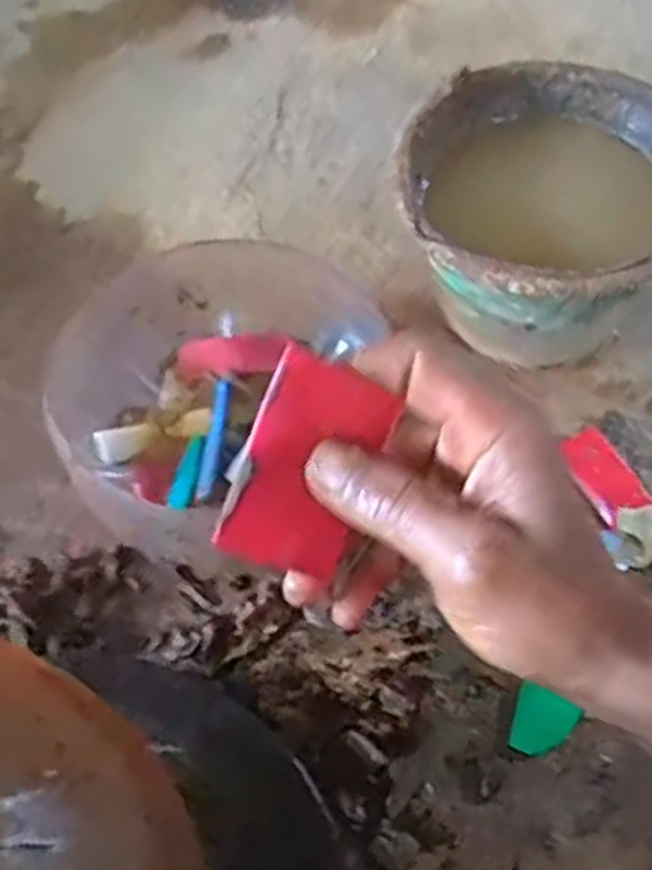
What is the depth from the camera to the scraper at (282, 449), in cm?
29.5
